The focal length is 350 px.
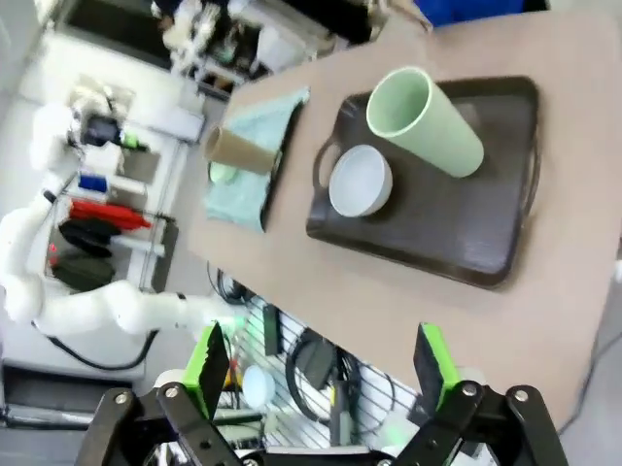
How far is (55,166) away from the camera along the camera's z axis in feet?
2.250

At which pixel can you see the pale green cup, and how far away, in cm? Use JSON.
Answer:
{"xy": [424, 118], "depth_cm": 32.8}

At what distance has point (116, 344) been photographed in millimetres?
3862

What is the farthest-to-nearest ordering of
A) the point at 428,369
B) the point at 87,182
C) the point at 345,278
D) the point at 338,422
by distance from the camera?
the point at 87,182, the point at 338,422, the point at 345,278, the point at 428,369

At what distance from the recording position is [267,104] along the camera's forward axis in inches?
37.23

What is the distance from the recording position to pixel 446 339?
42.8cm

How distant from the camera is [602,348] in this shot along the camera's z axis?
849mm

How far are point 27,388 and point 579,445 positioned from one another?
5.383 meters

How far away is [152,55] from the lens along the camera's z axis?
3576mm

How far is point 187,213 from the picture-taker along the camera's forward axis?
3769mm

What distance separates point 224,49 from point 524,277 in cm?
323.2

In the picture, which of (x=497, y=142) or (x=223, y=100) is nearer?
(x=497, y=142)

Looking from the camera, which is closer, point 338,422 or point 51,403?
point 338,422

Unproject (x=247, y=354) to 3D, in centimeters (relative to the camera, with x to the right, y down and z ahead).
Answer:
(-20.6, 34.4, 101.7)

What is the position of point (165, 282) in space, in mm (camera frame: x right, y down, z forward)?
(-1759, 490, 3871)

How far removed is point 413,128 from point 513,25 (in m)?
0.318

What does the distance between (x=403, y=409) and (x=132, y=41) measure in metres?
4.579

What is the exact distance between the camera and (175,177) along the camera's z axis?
13.899 feet
